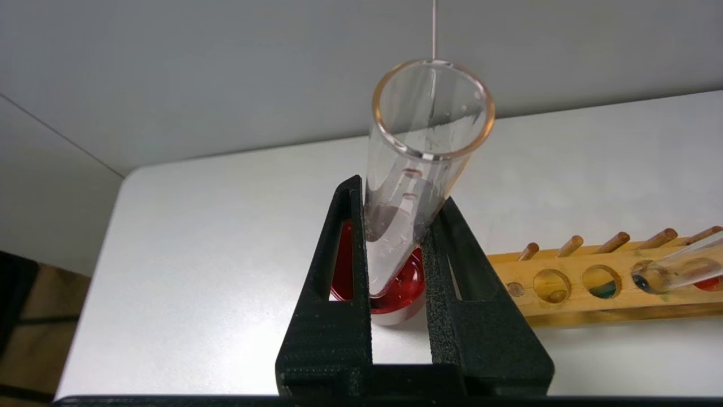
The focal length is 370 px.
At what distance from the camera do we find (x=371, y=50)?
0.329 metres

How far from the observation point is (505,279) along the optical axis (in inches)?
9.45

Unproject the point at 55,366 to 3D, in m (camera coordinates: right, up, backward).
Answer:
(-1.000, -0.548, -1.195)

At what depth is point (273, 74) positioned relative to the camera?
34.9cm

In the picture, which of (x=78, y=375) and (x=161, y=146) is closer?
(x=78, y=375)

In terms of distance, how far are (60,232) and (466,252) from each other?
30.66 inches

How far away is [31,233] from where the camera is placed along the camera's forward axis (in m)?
0.639

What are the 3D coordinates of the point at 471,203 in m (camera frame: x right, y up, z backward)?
(0.114, -0.003, -0.364)

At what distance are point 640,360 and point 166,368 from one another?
407 mm

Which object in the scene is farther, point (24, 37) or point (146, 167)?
point (146, 167)

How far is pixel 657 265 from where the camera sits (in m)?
0.228

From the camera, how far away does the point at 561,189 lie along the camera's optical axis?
35.4 cm

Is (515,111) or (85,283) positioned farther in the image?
(85,283)

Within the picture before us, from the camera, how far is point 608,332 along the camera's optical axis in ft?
0.956

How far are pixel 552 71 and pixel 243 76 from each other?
0.991 feet

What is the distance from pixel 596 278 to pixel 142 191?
480mm

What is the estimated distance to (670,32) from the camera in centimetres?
31.7
